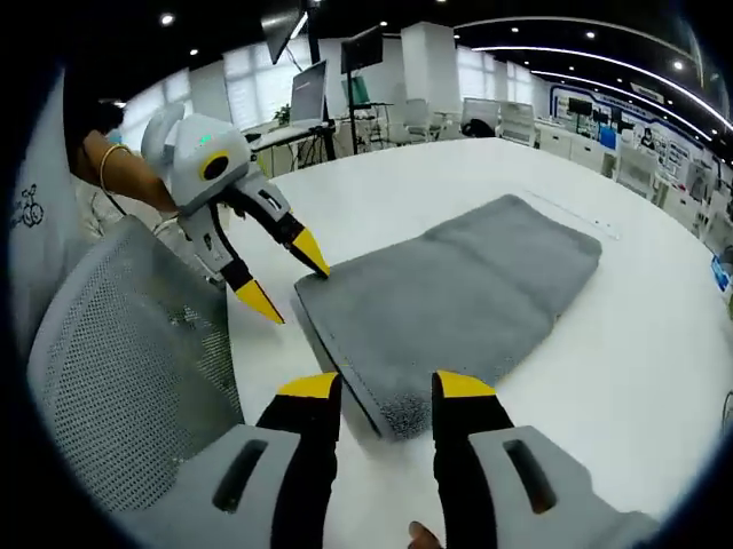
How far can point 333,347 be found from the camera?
0.593 ft

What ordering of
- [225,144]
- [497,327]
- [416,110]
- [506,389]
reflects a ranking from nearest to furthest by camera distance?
[225,144] < [506,389] < [497,327] < [416,110]

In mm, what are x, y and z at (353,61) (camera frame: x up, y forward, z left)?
(1647, 1406, 201)

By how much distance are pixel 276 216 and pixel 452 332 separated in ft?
0.595

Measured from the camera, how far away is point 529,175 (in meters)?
0.525

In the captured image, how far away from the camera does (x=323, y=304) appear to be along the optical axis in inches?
8.49

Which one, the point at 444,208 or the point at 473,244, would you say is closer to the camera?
the point at 473,244

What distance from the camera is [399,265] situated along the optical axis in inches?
10.01

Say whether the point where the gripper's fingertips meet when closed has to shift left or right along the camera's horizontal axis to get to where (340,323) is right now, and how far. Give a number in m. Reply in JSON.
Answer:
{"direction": "left", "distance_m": 0.043}

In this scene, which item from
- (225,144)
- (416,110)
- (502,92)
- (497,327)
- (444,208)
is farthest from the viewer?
(502,92)

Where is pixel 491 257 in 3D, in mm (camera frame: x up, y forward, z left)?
(11, 252, -128)

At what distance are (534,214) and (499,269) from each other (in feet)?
0.529

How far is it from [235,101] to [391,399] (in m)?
4.864

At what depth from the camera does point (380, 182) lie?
1.668ft

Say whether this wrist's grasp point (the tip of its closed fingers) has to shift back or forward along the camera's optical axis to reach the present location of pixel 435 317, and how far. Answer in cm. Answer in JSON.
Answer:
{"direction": "forward", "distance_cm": 7.0}

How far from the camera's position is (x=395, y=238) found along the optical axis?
329 millimetres

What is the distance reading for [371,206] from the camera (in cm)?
41.6

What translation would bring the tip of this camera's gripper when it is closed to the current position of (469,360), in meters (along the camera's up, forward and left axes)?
(-0.014, 0.034, -0.056)

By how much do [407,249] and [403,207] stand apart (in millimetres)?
152

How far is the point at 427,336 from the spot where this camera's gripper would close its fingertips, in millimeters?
62

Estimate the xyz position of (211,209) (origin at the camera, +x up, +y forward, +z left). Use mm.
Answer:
(50, 169, 144)

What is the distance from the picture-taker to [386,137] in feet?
9.711

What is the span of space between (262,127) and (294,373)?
14.788 feet

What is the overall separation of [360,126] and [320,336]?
2286mm

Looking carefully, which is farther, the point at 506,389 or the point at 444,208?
the point at 444,208

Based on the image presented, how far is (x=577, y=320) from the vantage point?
0.185 metres

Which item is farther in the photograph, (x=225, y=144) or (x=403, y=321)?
(x=403, y=321)
